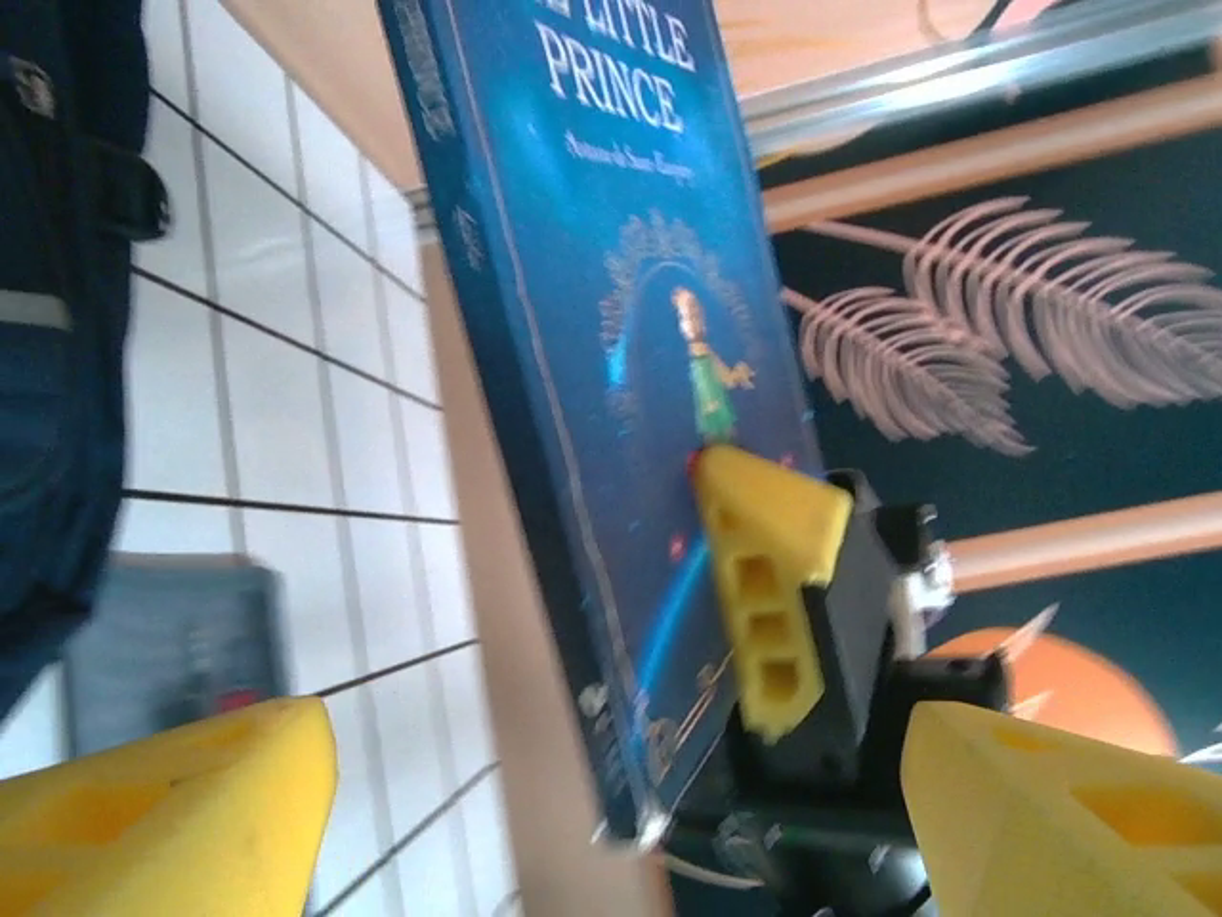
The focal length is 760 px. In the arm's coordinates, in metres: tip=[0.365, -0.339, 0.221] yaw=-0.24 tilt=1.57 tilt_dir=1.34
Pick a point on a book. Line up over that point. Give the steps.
Book: pixel (573, 363)
Spot straight below the gripper: left of the image
Gap right in the image ≈ -0.031 m, after correcting for the viewing angle (in raw pixels, the point is right of the landing spot)
Gap up in the image ≈ 0.058 m
Image right, in the arm's axes = (cos(yaw), sin(yaw)) = (cos(-0.24), sin(-0.24)) = (0.971, -0.238)
Image up, in the arm's axes = (-sin(yaw), cos(yaw)) = (0.238, 0.971)
Move = gap right × image right + gap up × image up = -0.031 × (0.971, -0.238) + 0.058 × (0.238, 0.971) = (-0.016, 0.064) m
New position = tip + move = (0.365, -0.339) + (-0.016, 0.064) = (0.349, -0.275) m
Distance to move = √((-0.016)² + 0.064²) = 0.066 m
Lined up already (within 0.02 m)? 0.066 ≥ 0.02, so no
